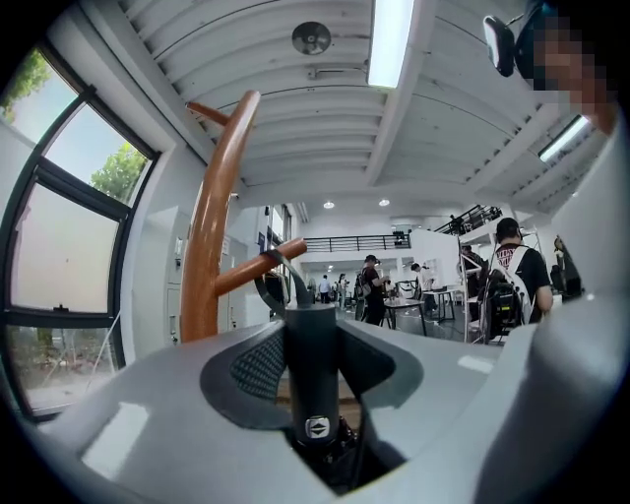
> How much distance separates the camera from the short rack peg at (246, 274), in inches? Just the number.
4.8
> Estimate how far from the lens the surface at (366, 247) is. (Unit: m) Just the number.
5.851
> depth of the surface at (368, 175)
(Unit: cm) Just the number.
180.8
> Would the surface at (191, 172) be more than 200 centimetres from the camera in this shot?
No.
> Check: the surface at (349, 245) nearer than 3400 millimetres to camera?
No.
